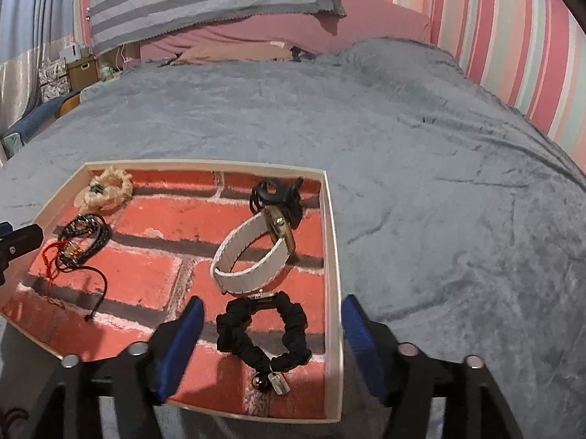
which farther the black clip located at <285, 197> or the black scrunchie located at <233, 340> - the black clip
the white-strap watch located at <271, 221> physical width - 7.1 centimeters
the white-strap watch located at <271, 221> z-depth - 20.4 centimeters
